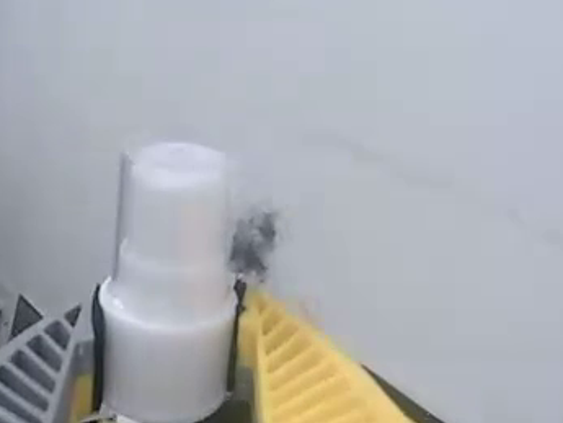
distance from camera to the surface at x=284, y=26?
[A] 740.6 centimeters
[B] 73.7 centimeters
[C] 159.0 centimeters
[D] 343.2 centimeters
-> B
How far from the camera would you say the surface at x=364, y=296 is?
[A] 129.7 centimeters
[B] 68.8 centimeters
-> B
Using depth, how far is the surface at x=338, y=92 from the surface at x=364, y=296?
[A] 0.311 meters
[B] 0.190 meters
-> B
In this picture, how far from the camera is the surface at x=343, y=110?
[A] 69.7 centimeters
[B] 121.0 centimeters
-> A
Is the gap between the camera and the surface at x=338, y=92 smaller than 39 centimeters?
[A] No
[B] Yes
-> A
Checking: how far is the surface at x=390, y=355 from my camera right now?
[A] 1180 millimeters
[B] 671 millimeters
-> B
